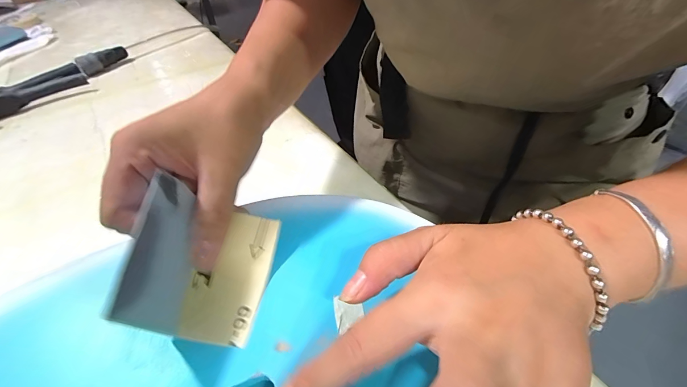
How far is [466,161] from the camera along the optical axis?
35.4cm

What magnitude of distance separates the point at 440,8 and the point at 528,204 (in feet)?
0.952

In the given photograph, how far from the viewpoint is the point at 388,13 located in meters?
0.208

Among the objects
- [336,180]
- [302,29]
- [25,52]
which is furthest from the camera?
[25,52]

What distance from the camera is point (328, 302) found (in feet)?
0.551

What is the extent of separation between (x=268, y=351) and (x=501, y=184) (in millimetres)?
291

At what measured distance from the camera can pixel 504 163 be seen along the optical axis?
0.324 meters

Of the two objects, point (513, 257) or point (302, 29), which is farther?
point (302, 29)

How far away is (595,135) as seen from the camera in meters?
0.318

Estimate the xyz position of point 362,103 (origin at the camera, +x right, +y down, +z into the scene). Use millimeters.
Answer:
(28, -131, 463)

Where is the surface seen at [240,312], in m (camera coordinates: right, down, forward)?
(-0.054, 0.062, 0.165)

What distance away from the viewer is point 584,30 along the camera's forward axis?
5.72 inches

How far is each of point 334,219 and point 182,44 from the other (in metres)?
0.553

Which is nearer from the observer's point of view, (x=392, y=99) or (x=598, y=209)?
(x=598, y=209)

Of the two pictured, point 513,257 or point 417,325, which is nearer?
point 417,325

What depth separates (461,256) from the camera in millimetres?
142

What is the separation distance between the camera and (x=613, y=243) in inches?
5.73

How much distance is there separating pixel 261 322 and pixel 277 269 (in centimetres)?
3.1

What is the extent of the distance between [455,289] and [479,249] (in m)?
0.028

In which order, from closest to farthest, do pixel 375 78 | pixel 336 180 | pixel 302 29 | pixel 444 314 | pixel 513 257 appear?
pixel 444 314 → pixel 513 257 → pixel 302 29 → pixel 336 180 → pixel 375 78

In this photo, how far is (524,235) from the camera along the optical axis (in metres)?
0.155

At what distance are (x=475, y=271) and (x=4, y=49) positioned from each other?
2.785 feet

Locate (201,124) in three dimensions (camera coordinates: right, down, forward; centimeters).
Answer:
(-7.7, -3.8, 17.2)
